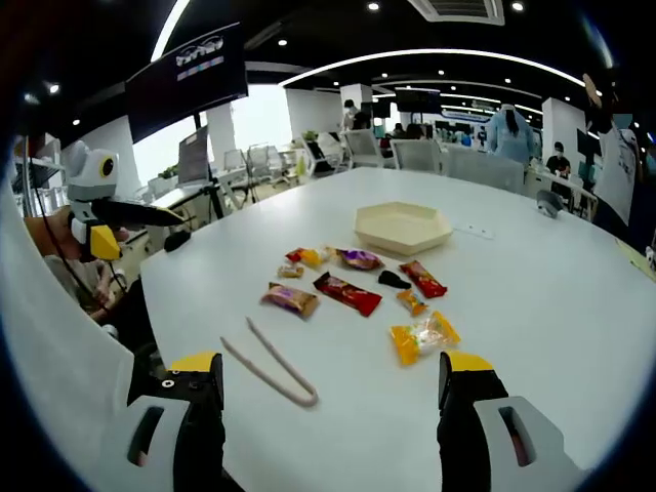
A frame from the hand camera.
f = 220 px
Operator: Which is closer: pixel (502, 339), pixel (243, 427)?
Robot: pixel (243, 427)
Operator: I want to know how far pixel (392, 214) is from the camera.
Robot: ~0.513 m
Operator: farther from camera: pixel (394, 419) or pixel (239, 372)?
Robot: pixel (239, 372)
